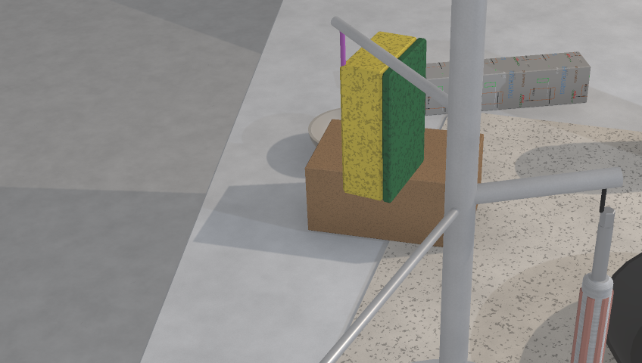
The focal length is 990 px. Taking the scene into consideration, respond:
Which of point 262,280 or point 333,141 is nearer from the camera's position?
point 262,280

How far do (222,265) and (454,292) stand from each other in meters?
0.325

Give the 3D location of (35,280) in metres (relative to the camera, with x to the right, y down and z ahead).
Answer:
(-0.584, 0.204, 2.018)

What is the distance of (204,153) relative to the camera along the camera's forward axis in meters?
2.432

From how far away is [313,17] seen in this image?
1.341 m

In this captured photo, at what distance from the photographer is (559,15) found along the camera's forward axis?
1314 millimetres

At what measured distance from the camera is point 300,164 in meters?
1.012

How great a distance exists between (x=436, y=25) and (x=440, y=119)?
259mm

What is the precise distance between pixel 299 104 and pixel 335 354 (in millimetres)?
708

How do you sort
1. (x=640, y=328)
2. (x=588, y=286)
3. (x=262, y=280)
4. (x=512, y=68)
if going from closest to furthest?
(x=588, y=286)
(x=640, y=328)
(x=262, y=280)
(x=512, y=68)

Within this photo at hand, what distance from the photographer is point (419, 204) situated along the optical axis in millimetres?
858

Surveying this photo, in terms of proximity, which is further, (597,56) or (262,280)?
(597,56)

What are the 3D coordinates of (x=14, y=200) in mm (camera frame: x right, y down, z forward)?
(-711, 45, 2282)

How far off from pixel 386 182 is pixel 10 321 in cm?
143.4

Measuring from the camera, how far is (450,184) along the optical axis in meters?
0.555

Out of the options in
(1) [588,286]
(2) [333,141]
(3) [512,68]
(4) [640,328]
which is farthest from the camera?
(3) [512,68]

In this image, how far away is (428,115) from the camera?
1090mm

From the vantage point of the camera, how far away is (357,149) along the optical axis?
25.82 inches

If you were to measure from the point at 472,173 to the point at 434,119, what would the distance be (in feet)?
1.765

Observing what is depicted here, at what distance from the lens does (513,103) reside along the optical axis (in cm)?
109.3

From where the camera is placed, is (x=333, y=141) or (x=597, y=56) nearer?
(x=333, y=141)

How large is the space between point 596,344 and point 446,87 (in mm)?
500

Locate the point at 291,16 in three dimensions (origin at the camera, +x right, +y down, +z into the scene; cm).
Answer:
(-4.1, -22.6, 134.6)
